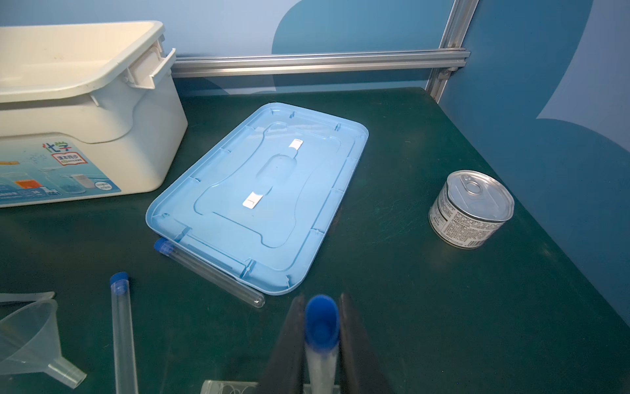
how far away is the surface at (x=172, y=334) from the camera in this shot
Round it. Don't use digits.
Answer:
Twenty-three centimetres.
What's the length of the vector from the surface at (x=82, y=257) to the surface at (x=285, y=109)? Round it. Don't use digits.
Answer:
Thirty-nine centimetres.
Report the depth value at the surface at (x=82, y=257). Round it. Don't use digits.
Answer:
Twenty-eight centimetres.
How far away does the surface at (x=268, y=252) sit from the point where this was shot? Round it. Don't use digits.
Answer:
Twenty-eight centimetres.
